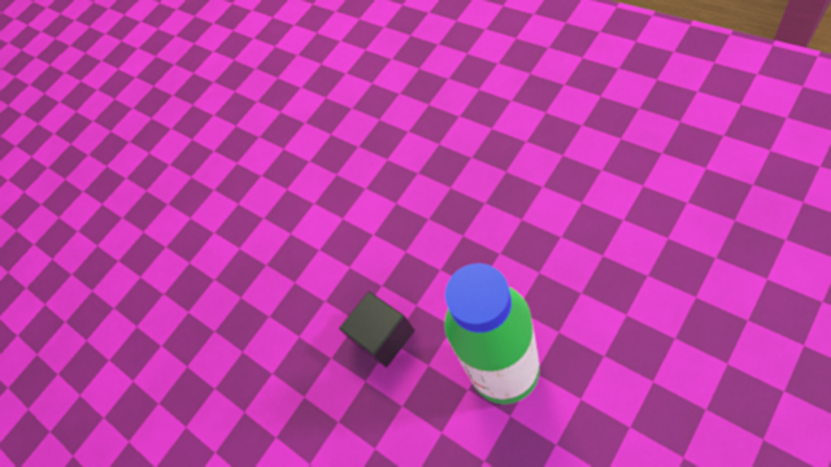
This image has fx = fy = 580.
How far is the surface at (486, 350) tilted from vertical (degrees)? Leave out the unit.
20
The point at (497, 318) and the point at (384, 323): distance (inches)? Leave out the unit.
5.1
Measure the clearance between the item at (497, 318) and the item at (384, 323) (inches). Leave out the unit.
1.7
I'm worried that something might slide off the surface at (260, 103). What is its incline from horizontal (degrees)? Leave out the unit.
0
